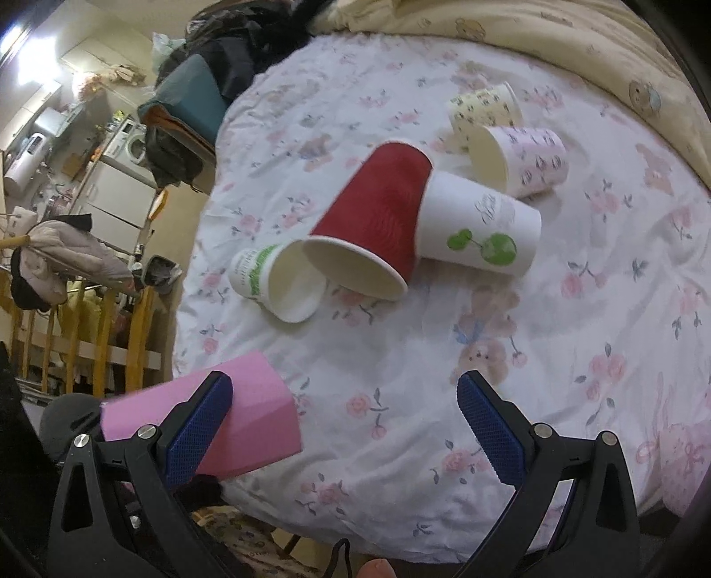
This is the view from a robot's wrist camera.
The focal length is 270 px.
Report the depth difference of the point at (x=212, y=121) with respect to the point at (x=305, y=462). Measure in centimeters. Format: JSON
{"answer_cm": 27.5}
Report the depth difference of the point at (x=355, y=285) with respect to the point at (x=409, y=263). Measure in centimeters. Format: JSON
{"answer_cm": 4.1}
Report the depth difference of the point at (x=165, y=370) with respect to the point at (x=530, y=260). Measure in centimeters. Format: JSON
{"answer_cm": 107.5}
